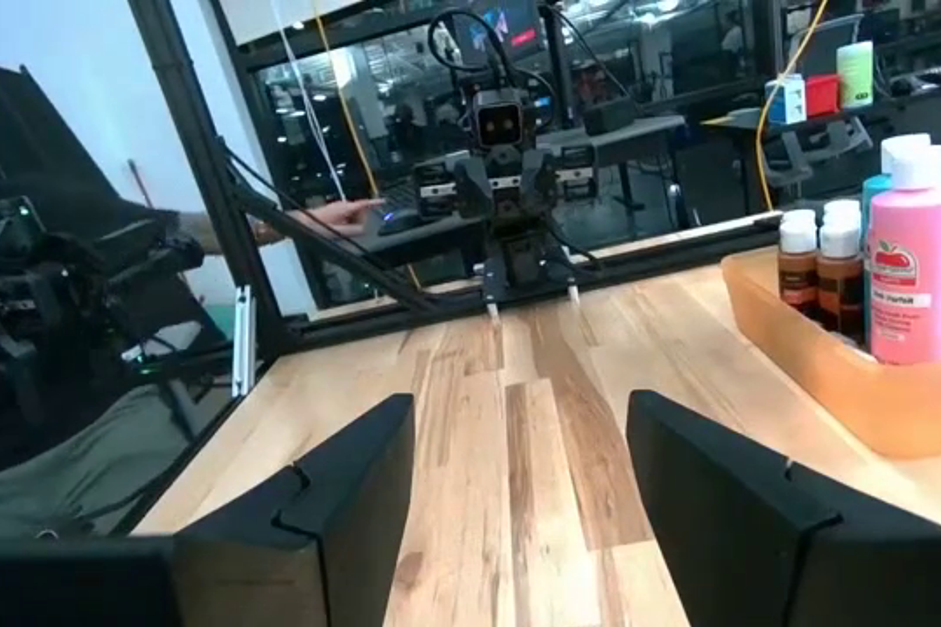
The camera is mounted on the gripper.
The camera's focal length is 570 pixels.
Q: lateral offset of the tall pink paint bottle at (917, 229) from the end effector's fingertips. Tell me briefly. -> Something like 26.1 centimeters to the right.
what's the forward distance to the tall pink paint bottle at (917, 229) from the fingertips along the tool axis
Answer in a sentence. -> The tall pink paint bottle at (917, 229) is 24.8 centimeters ahead.
